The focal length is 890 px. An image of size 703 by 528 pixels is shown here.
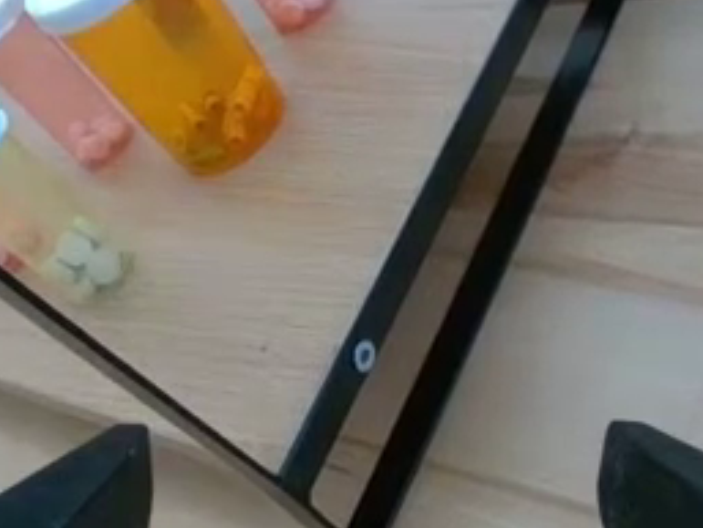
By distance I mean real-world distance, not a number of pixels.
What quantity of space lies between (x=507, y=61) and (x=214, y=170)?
0.076m

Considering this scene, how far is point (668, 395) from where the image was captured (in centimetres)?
20.9

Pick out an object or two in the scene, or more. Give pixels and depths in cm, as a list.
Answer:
- shelf (315,225): 20.1 cm

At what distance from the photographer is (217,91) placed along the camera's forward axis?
0.729 feet

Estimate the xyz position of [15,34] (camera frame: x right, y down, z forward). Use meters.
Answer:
(-0.088, -0.060, 0.232)

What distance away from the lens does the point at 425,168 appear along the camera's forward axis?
19.7 centimetres

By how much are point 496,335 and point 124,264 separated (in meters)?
0.097

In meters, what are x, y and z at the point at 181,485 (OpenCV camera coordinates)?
(-0.050, 0.065, 0.262)

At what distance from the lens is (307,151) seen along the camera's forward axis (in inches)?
8.68

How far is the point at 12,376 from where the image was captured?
0.783 ft

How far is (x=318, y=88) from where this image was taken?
0.771ft

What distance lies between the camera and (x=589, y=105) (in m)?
0.274

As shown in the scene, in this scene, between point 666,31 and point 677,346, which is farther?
point 666,31

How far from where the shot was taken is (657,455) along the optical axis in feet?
0.317

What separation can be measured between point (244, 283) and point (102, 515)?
4.48 inches

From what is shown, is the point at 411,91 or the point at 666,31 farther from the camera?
the point at 666,31

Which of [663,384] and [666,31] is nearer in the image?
[663,384]

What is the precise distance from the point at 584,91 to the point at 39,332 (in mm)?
173
